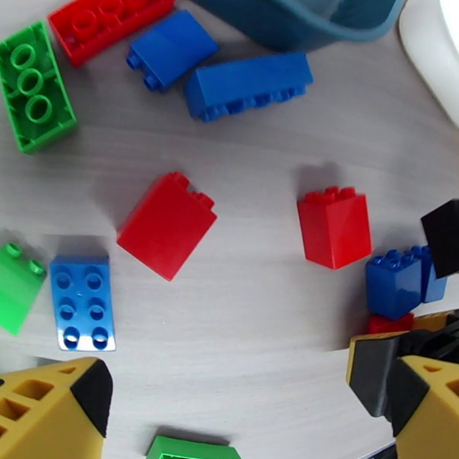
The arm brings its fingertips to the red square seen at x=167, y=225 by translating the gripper 3.4 cm left, 2.0 cm up and 7.1 cm forward.
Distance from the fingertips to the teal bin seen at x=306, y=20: 14.6 cm.
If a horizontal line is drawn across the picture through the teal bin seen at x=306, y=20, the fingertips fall below it.
